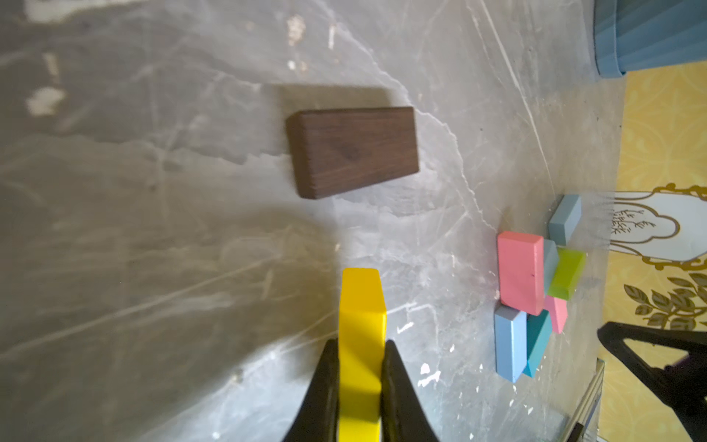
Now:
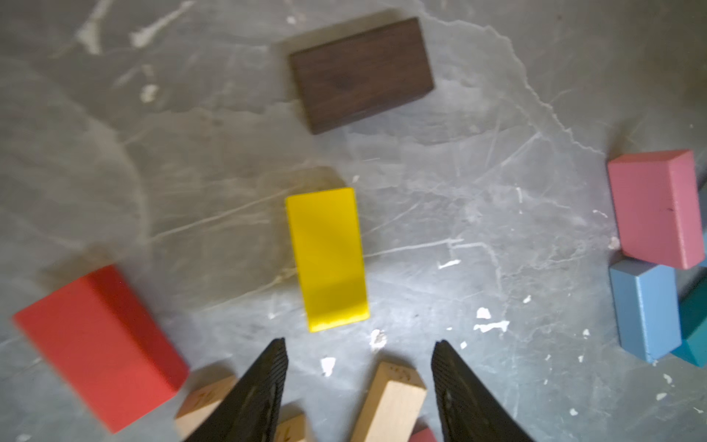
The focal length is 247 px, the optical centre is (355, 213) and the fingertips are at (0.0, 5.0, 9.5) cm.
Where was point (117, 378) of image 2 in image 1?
out of view
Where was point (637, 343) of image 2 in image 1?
[508, 369]
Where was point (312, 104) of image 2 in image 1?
[320, 171]
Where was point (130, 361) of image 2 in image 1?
out of view
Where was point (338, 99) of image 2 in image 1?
[345, 169]
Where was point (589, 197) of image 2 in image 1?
[487, 262]
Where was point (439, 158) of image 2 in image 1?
[406, 229]
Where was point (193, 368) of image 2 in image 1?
out of view
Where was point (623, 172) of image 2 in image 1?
[507, 245]
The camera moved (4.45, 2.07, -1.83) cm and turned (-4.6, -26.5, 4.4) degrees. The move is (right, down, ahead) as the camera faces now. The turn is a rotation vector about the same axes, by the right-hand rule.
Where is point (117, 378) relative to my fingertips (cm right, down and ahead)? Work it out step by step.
In image 1: out of view, so can't triangulate
Estimated depth ≈ 10.4 cm
Right of the camera ≈ -10.1 cm
Down from the camera ≈ 6.5 cm
Offset = (right, down, depth) - fingertips = (-10.1, 6.5, 10.4) - (0.0, 5.0, 9.5) = (-10.1, 1.5, 0.9) cm
Is that point where the fingertips would close? no
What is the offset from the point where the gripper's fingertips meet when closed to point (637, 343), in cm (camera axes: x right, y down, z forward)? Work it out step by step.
In image 1: (508, 369)
Lens distortion: small
Without the rotation = (508, 369) rotated by (4.6, 26.5, -4.4) degrees = (754, 402)
Disparity in x = 754 - 637 = 117 px
Pixels from centre = 754 - 355 = 399 px
Depth = (focal length * move right - pixels from centre * move ahead) / disparity = (247 * 4.45 - 399 * (-1.83)) / 117 = (1099.15 - (-730.17)) / 117 = 1829.32 / 117 = 15.6 cm
Right of the camera ≈ 17.9 cm
Down from the camera ≈ 7.7 cm
Offset = (right, down, depth) - fingertips = (17.9, 7.7, 15.6) - (0.0, 5.0, 9.5) = (17.9, 2.7, 6.1) cm
Is that point where the fingertips would close? no
